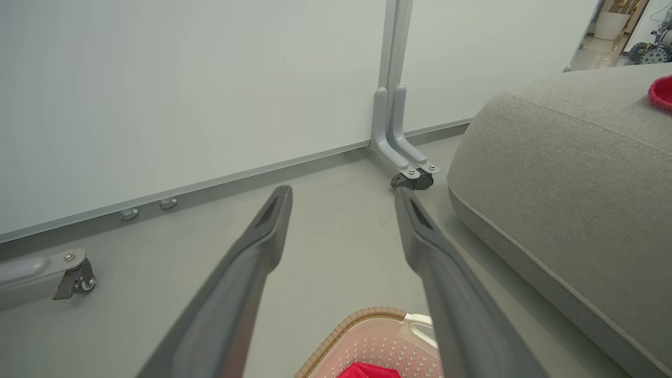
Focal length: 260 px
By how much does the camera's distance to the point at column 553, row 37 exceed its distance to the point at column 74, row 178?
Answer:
45.6 cm
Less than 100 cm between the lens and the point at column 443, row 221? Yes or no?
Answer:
Yes
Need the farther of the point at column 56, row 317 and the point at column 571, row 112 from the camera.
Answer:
The point at column 56, row 317
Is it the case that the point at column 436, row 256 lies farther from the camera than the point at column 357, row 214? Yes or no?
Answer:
No
